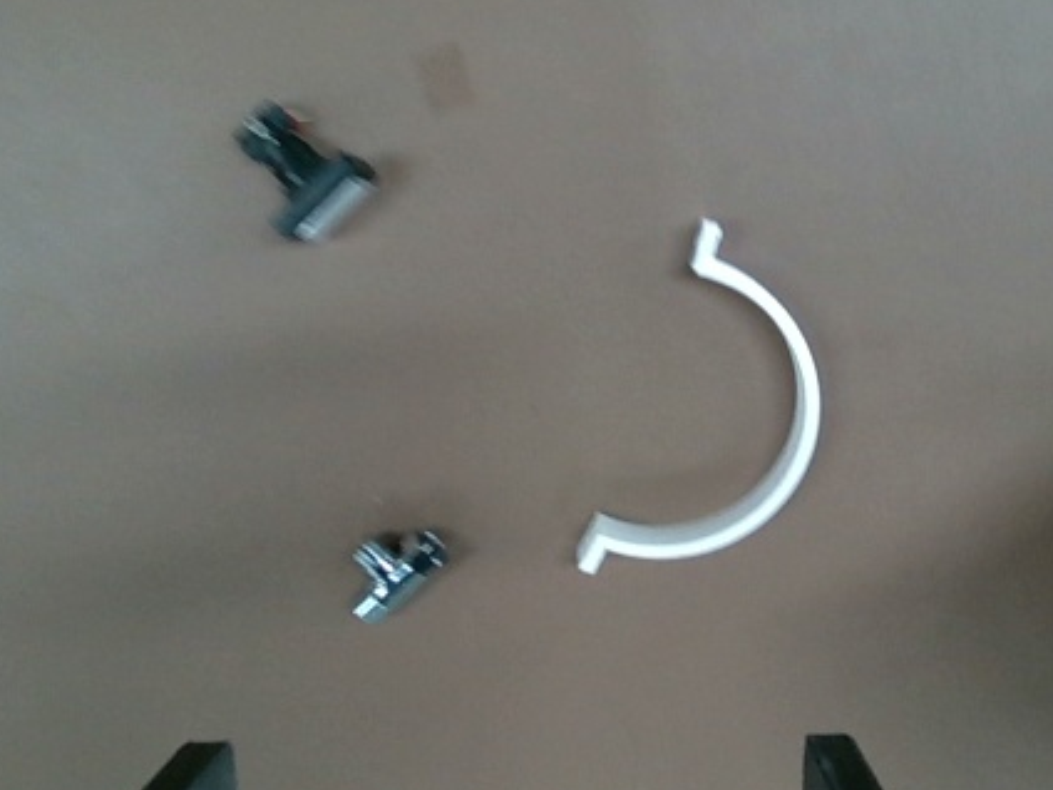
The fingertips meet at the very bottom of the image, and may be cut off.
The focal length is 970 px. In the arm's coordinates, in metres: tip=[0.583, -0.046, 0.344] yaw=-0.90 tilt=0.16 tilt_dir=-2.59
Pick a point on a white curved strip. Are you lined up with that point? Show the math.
White curved strip: at (609, 535)
Spot straight below the gripper: (578, 354)
Gap right in the picture ≈ 0.015 m
Gap up in the picture ≈ -0.096 m
Picture right, in the arm's axes = (cos(yaw), sin(yaw)) = (cos(-0.90), sin(-0.90)) = (0.622, -0.783)
Picture up, in the arm's axes = (-sin(yaw), cos(yaw)) = (0.783, 0.622)
Move = gap right * picture right + gap up * picture up = 0.015 * (0.622, -0.783) + (-0.096) * (0.783, 0.622) = (-0.066, -0.071) m
Target = tip + move = (0.583, -0.046) + (-0.066, -0.071) = (0.517, -0.117) m
Length of the move = sqrt((-0.066)^2 + (-0.071)^2) = 0.097 m
Lined up (within 0.02 m)? 0.097 >= 0.02, so no
